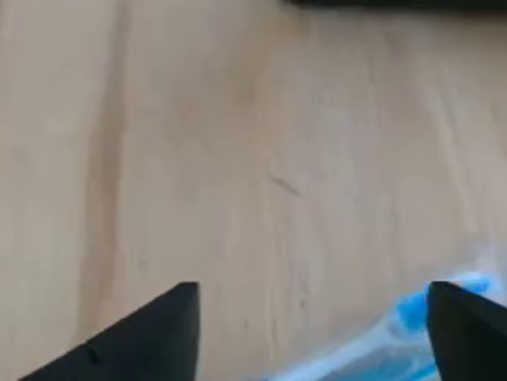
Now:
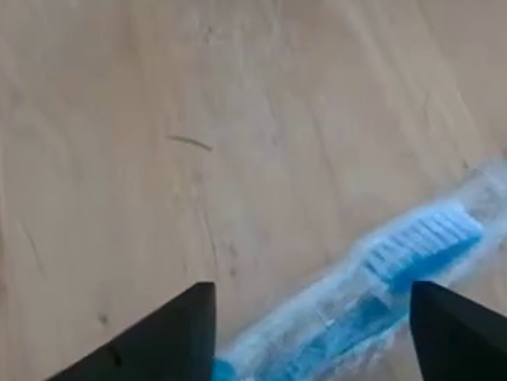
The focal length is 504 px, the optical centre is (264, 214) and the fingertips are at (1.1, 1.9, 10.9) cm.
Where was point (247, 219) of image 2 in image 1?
[322, 263]
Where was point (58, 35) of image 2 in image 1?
[187, 68]
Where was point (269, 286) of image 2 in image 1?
[331, 324]
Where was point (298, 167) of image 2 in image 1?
[371, 229]
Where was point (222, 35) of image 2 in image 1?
[326, 100]
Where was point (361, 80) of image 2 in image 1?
[434, 167]
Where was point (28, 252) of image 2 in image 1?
[136, 270]
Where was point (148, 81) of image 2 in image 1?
[258, 126]
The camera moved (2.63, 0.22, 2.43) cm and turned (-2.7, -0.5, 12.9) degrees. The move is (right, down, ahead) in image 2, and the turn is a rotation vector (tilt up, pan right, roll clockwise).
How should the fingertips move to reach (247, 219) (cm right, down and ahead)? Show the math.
In image 1: (322, 263)
Lens distortion: small
With the camera's turn undone = (322, 263) rotated by (2.7, 0.5, -12.9) degrees = (333, 225)
Parallax in x = 333 - 247 = 86 px
Pixels from centre = 333 - 264 = 69 px
Depth = (focal length * move right - pixels from centre * move ahead) / parallax = (504 * 2.63 - 69 * 2.43) / 86 = (1325.52 - 167.67) / 86 = 1157.85 / 86 = 13.5 cm
Right of the camera = (x - centre x) * depth / focal length = (247 - 264) * 13.5 / 504 = -0.5 cm
Down from the camera = (y - centre y) * depth / focal length = (219 - 214) * 13.5 / 504 = 0.1 cm
From the fingertips = (right, down, depth) - fingertips = (-0.5, 0.1, 13.5) - (1.1, 1.9, 10.9) = (-1.6, -1.8, 2.6) cm
Between the fingers? no
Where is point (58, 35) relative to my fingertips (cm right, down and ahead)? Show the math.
In image 1: (187, 68)
Lens distortion: small
With the camera's turn undone = (187, 68) rotated by (2.7, 0.5, -12.9) degrees = (157, 63)
Parallax in x = 157 - 58 = 99 px
Pixels from centre = 157 - 264 = -107 px
Depth = (focal length * move right - pixels from centre * move ahead) / parallax = (504 * 2.63 - (-107) * 2.43) / 99 = (1325.52 - (-260.01)) / 99 = 1585.53 / 99 = 16.0 cm
Right of the camera = (x - centre x) * depth / focal length = (58 - 264) * 16.0 / 504 = -6.5 cm
Down from the camera = (y - centre y) * depth / focal length = (35 - 214) * 16.0 / 504 = -5.7 cm
From the fingertips = (right, down, depth) - fingertips = (-6.5, -5.7, 16.0) - (1.1, 1.9, 10.9) = (-7.6, -7.6, 5.1) cm
Between the fingers? no
